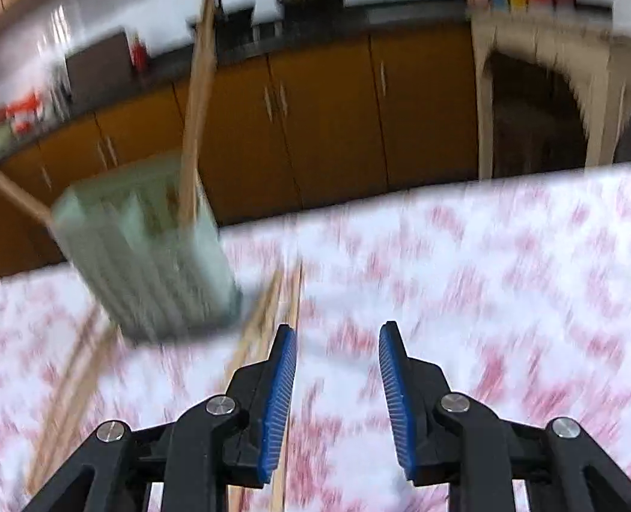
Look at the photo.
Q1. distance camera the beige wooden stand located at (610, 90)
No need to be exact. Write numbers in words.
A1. Fifty-one centimetres.

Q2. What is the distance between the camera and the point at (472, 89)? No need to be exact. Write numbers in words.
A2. One hundred twenty-six centimetres.

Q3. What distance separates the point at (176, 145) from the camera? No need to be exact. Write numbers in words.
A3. One hundred thirty-six centimetres.

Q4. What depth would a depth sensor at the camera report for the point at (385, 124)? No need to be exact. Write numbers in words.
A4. One hundred thirty-six centimetres.

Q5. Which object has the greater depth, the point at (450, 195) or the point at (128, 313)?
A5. The point at (450, 195).

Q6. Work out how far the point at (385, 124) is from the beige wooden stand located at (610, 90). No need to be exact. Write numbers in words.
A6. Ninety-three centimetres.

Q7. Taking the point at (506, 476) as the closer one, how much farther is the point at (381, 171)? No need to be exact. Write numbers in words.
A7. One hundred forty-four centimetres.

